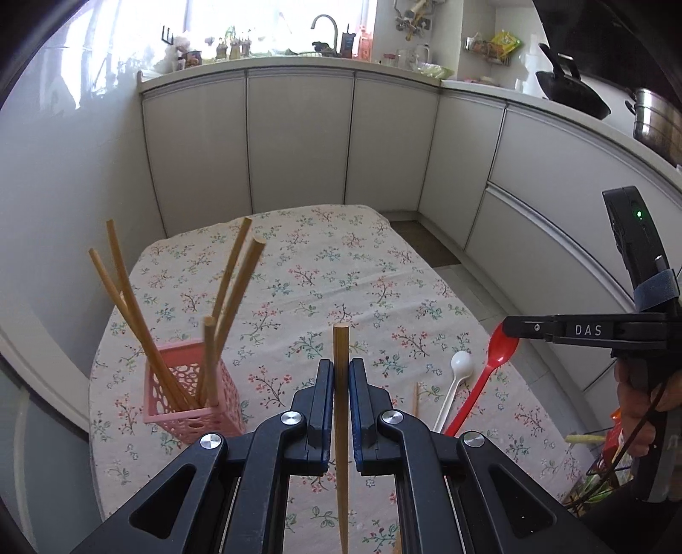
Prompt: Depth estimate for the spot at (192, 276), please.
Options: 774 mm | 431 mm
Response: 431 mm

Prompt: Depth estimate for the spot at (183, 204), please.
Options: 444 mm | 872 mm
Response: 872 mm

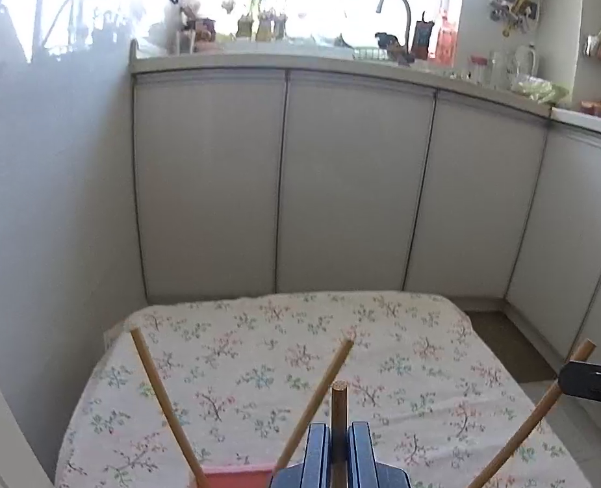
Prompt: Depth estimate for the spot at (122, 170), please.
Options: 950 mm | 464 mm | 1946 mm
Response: 950 mm

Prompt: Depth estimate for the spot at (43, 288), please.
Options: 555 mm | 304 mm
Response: 555 mm

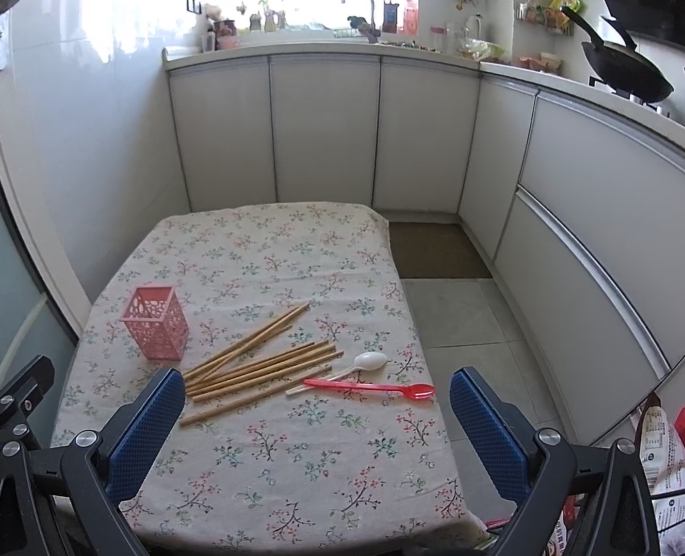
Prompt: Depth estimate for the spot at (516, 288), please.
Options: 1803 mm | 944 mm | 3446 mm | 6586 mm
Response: 944 mm

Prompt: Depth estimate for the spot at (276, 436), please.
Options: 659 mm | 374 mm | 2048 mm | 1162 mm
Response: 374 mm

